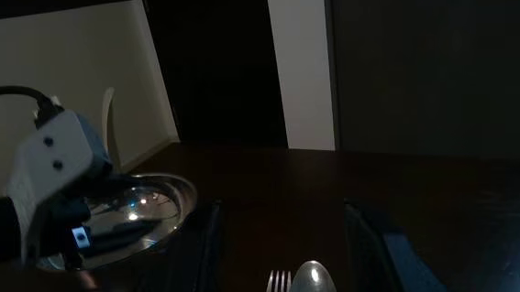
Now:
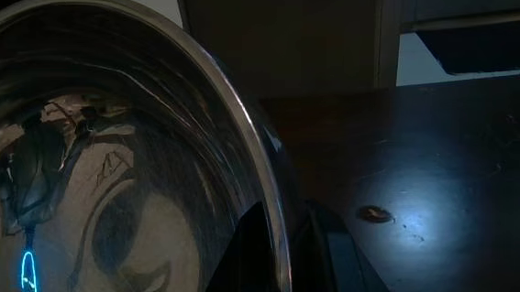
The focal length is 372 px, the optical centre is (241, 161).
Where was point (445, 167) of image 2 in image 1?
out of view
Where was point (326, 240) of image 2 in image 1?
on the gripper
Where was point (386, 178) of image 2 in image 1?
out of view
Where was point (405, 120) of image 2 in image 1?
out of view
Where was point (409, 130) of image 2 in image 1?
out of view
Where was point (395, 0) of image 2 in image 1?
out of view
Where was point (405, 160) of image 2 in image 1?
out of view
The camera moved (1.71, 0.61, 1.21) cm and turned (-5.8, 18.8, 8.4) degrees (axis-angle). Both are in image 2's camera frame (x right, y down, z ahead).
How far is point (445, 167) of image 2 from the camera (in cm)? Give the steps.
In image 1: out of view, so can't triangulate
Depth by eye ≈ 34.0 cm
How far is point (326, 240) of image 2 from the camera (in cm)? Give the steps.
In image 1: it moves with the camera, so can't triangulate
Depth by eye ≈ 7.6 cm
